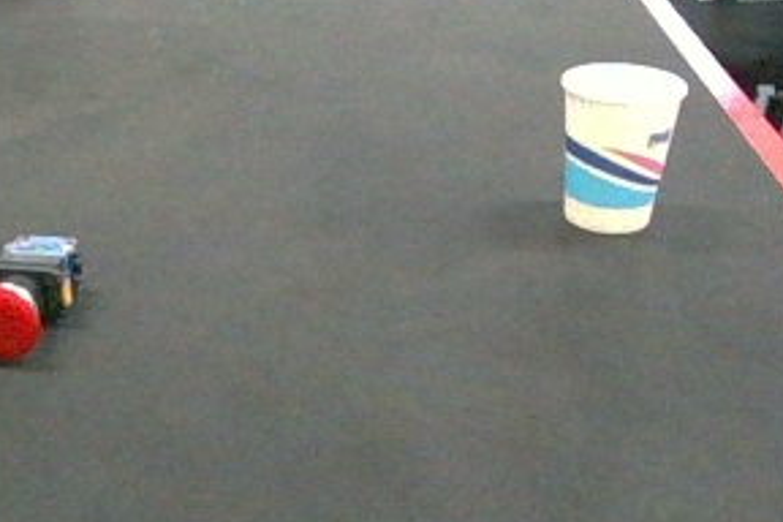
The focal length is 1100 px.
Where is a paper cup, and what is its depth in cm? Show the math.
Location: (623, 107)
Opposite edges: (625, 63), (625, 232)
Span in the image = 232 - 63 = 169 px
True span ≈ 10.4 cm
Depth = focal length × true span / span in the image = 1100 × 10.4 / 169 = 67.7 cm
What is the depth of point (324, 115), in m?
0.863
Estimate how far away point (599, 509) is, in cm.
45.4
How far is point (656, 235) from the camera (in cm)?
68.3
